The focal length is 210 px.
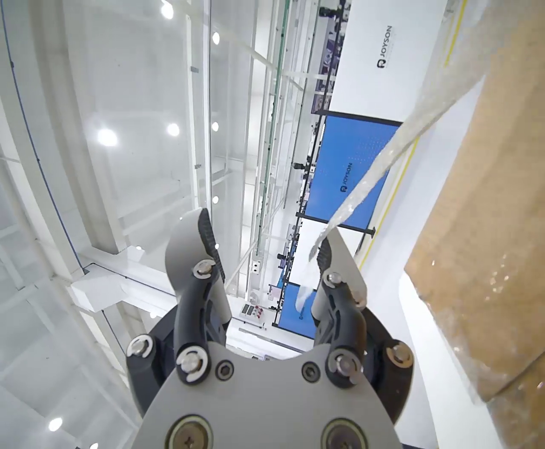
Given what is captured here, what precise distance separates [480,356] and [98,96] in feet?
22.169

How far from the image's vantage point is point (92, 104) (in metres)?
4.420

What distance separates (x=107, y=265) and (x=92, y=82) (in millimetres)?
4369

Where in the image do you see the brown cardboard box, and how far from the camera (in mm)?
[480, 255], 258 mm

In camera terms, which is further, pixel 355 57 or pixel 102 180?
pixel 102 180

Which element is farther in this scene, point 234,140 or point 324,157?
point 234,140

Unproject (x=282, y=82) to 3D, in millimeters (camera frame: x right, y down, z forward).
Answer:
(703, -5665, 7681)

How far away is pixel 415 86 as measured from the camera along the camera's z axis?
2.081 metres

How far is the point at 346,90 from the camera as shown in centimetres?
229.3

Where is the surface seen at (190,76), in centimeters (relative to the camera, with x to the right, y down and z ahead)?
(-184.0, -377.6, 486.6)

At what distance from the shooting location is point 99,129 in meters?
4.686

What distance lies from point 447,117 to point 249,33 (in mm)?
7379

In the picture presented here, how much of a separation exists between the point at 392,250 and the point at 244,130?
24.150ft

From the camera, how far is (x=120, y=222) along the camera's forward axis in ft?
18.738

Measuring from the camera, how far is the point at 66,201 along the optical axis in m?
4.805

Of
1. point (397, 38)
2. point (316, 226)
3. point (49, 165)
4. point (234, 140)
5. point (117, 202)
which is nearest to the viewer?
point (397, 38)

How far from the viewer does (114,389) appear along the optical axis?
6.537 m

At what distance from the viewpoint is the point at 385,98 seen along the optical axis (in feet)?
7.268
